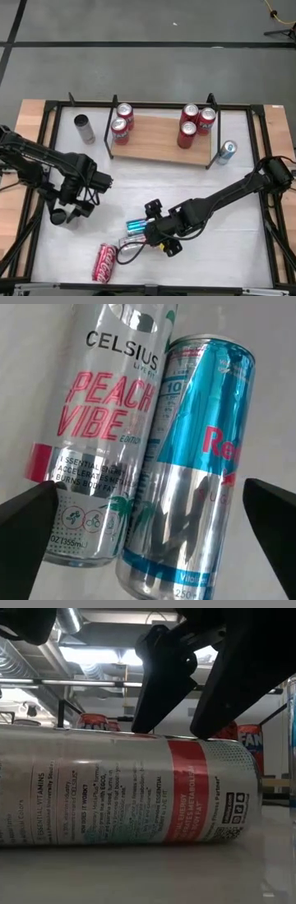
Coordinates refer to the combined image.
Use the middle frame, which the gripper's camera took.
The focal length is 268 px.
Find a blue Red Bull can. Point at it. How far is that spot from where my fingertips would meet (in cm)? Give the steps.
Where the fingertips would meet: at (149, 498), depth ≈ 10.9 cm
Blue Red Bull can: at (191, 469), depth ≈ 11.6 cm
Forward = object depth − fingertip depth = 11.6 − 10.9 = 0.7 cm
Right of the fingertips ≈ 1.9 cm
Down from the fingertips ≈ -1.2 cm
Total distance = √(forward² + right² + down²) = √(0.7² + 1.9² + (-1.2)²) = 2.4 cm
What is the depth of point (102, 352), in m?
0.114
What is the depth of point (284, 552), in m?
0.082
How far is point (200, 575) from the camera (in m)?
0.112
